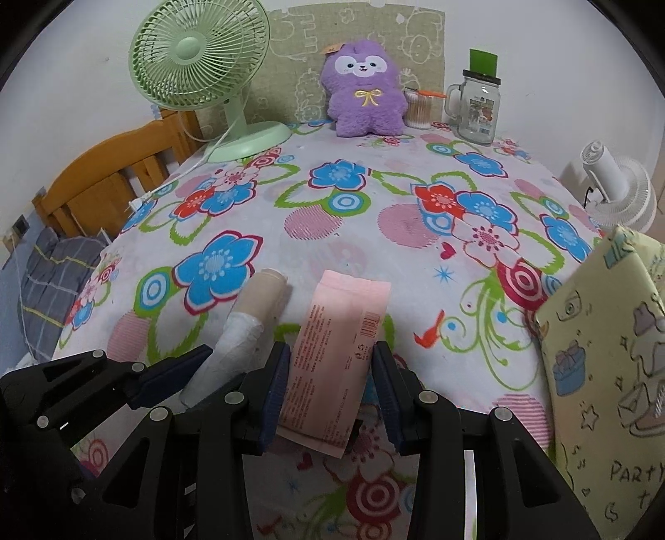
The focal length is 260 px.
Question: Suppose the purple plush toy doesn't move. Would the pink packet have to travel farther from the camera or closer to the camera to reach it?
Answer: Farther.

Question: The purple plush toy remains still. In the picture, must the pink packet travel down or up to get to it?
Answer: Up.

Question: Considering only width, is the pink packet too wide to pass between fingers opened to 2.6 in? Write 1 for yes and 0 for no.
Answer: 0

